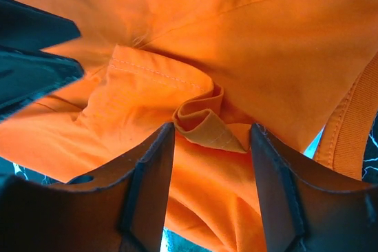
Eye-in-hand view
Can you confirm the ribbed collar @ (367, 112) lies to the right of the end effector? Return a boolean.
true
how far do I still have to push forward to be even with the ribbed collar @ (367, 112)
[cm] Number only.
0.8
